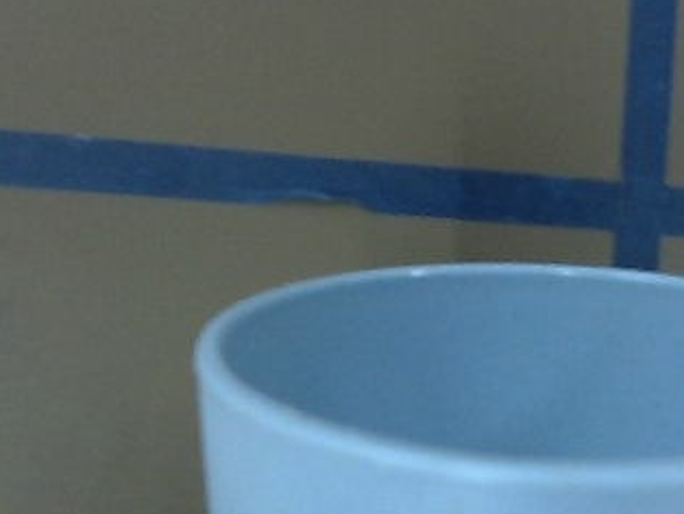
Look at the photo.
From the spot at (408, 449), how far is the spot at (236, 486), in meters?
Answer:
Roughly 0.035m.
Does the camera see the spot at (236, 486) from a shorter distance than the spot at (5, 373)? (yes/no)
Answer:
yes
0.4m — is the spot at (18, 467) closer than that to the camera? (yes/no)
Answer:
yes
